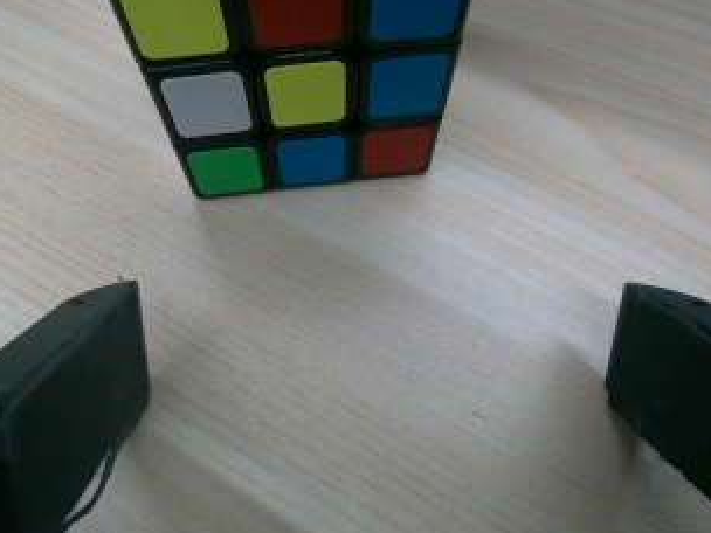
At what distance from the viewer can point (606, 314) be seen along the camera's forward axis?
0.354ft

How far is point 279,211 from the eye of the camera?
11.7 cm

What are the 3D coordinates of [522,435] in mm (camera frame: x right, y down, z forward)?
(31, 32, 96)

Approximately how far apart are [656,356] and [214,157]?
0.087 m

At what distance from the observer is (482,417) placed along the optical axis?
9.7cm

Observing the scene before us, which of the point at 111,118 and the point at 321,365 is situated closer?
the point at 321,365

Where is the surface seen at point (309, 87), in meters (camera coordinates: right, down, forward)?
(-0.009, -0.033, 0.094)

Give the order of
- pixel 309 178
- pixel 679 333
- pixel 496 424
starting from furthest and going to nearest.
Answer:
pixel 309 178, pixel 496 424, pixel 679 333

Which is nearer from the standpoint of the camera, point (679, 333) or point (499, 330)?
point (679, 333)

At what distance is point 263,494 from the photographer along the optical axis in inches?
3.49

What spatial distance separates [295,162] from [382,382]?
5.0cm

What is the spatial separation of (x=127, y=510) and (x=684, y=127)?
15.4 cm

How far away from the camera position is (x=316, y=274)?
0.109m

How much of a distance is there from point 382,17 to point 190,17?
0.031m

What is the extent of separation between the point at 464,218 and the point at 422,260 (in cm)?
1.5

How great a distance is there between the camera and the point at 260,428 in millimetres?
94

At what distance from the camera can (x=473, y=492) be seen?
3.57 inches

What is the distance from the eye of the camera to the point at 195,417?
0.094 m

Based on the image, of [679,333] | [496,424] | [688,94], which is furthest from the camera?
[688,94]

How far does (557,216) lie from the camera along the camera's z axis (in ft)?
0.391

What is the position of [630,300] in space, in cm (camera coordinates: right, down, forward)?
(4.4, 0.5, 8.3)

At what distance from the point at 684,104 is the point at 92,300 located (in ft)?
0.490
